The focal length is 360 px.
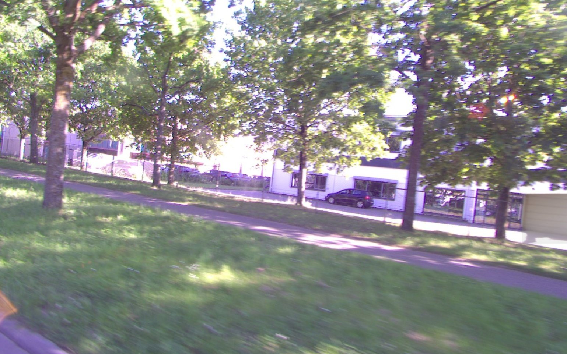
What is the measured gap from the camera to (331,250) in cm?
719

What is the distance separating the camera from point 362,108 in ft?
23.8

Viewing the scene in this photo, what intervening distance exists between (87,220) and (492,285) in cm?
752

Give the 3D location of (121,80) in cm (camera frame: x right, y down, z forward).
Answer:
(-1118, -644, 2551)

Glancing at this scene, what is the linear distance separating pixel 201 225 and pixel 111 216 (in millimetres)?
2074

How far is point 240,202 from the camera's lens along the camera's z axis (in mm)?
16349

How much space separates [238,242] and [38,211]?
4.33 meters

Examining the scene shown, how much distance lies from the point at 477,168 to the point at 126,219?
12821 mm

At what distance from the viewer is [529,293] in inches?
220

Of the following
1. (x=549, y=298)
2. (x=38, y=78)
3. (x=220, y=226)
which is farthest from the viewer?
(x=38, y=78)

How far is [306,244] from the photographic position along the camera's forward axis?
7.33m

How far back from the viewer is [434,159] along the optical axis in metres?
13.2

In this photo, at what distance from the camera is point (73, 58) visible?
811cm

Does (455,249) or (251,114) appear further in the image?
(251,114)

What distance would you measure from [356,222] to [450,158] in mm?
4808

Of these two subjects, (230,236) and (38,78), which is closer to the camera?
(230,236)

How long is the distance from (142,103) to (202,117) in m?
4.38

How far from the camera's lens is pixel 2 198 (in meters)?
9.25

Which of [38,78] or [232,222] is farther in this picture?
[38,78]

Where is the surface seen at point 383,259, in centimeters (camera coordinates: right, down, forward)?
(186, 148, 670)

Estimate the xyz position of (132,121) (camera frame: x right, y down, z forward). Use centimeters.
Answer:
(-879, -308, 2147)

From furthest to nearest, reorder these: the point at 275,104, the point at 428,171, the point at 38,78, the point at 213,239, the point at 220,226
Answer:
the point at 38,78, the point at 275,104, the point at 428,171, the point at 220,226, the point at 213,239

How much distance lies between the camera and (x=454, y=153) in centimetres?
1498
